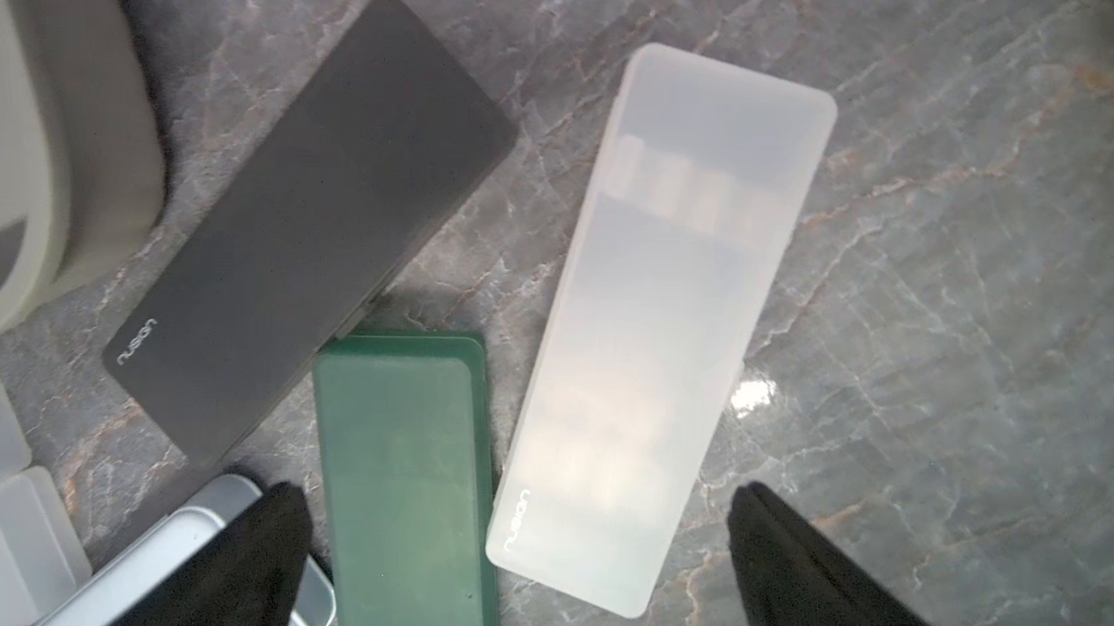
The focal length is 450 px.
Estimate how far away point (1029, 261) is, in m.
0.164
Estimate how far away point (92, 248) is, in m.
0.165
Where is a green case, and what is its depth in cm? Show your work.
Pixel: (401, 386)
Opposite edges: (326, 505), (491, 496)
Apparent size = √((491 − 326)² + (505 − 496)²) = 165 px
True size ≈ 7.1 cm
Distance from the camera = focal length × true size ÷ apparent size = 450 × 7.1 ÷ 165 = 19.4 cm
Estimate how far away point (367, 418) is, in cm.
18.3
